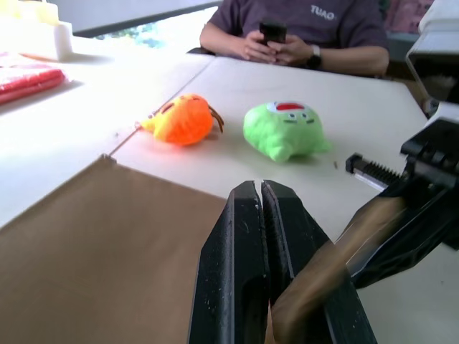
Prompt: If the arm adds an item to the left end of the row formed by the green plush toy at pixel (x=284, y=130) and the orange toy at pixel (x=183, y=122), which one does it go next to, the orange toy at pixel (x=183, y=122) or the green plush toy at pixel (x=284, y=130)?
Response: the orange toy

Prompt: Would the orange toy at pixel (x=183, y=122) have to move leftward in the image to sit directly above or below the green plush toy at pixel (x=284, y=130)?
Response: no

